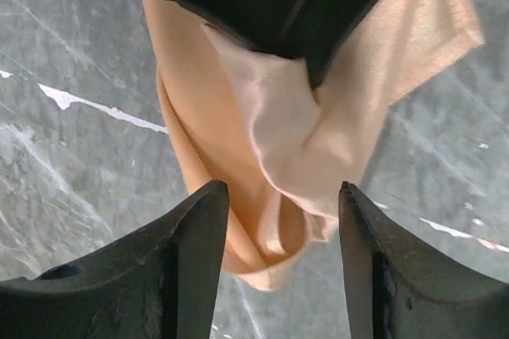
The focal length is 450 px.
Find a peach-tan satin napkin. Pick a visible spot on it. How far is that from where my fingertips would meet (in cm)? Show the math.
Where the fingertips would meet: pixel (281, 188), depth ~ 14.9 cm
Peach-tan satin napkin: pixel (272, 137), depth ~ 17.7 cm
Forward = object depth - fingertip depth = 17.7 - 14.9 = 2.8 cm
Right of the fingertips ~ -0.5 cm
Down from the fingertips ~ -1.7 cm
Straight-line distance = sqrt(forward**2 + right**2 + down**2) = sqrt(2.8**2 + (-0.5)**2 + (-1.7)**2) = 3.3 cm
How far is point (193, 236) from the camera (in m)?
0.10
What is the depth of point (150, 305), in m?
0.08
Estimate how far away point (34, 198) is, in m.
0.27
